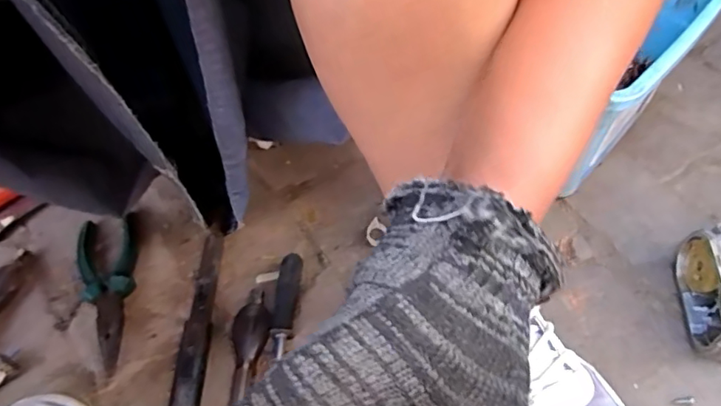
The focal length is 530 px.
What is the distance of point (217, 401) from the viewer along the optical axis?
46.6 cm

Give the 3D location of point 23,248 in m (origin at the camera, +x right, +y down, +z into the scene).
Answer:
(-0.343, 0.047, 0.573)

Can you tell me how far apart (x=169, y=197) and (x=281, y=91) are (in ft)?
0.73

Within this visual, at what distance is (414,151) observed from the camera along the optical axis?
0.929 ft

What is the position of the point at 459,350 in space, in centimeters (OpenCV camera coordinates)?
(2.8, 4.2, 15.0)

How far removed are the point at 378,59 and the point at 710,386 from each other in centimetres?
41.0

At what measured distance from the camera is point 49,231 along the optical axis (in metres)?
0.59

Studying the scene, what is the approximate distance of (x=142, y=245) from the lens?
1.847ft

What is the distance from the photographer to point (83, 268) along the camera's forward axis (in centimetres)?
53.3

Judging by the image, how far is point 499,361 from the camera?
0.15 m

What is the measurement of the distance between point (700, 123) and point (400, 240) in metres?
0.64

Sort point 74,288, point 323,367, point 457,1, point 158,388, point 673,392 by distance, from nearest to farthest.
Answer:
point 323,367 < point 457,1 < point 673,392 < point 158,388 < point 74,288

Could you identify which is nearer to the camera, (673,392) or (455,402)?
(455,402)

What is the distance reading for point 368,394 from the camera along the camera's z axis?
0.14m

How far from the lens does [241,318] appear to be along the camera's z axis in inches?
19.42

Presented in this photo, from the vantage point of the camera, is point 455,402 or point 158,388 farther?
point 158,388

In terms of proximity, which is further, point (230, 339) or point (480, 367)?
point (230, 339)

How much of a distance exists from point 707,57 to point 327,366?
0.81 meters

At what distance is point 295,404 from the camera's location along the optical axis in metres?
0.14

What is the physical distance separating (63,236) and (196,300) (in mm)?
189

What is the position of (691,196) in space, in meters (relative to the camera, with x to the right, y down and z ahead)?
(0.365, -0.007, 0.558)

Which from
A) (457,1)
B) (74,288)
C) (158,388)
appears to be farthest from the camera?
(74,288)

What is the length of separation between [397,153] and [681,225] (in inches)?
15.63
